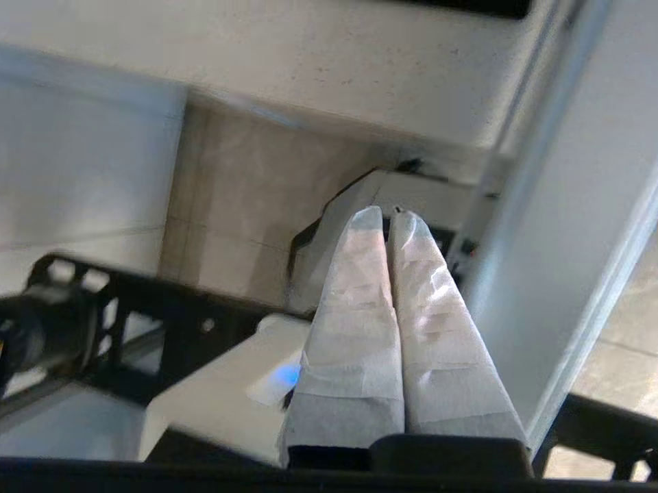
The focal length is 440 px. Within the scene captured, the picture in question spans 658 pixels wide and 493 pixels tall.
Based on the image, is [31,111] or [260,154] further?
[260,154]

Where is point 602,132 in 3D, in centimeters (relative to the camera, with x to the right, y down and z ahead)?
(20.1, -8.4, 31.7)

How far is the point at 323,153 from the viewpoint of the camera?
120.4cm

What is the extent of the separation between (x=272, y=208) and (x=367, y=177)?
403mm

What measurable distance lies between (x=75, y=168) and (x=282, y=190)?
51.4cm

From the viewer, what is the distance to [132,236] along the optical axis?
1217mm

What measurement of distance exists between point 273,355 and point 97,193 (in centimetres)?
85.9

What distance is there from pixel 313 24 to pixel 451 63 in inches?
4.66

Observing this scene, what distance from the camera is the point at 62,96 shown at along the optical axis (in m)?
0.875

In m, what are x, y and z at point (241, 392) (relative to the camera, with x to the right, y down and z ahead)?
(-0.058, 0.097, 0.294)

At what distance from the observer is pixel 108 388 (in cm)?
51.2

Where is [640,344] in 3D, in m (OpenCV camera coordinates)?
(0.792, 0.248, 1.087)

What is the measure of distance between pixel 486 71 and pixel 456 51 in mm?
29

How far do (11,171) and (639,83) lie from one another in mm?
950

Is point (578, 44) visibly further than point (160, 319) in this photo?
No

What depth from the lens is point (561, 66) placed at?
320 millimetres

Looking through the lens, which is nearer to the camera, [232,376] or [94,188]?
[232,376]

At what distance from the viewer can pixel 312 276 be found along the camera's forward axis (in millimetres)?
1046

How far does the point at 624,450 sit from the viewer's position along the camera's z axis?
0.384 meters

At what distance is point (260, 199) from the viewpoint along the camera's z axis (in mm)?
1287

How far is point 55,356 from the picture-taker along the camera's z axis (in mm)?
466

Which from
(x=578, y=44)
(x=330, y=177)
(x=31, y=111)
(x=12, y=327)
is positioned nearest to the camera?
(x=578, y=44)

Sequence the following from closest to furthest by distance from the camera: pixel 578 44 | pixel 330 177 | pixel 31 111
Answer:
pixel 578 44, pixel 31 111, pixel 330 177
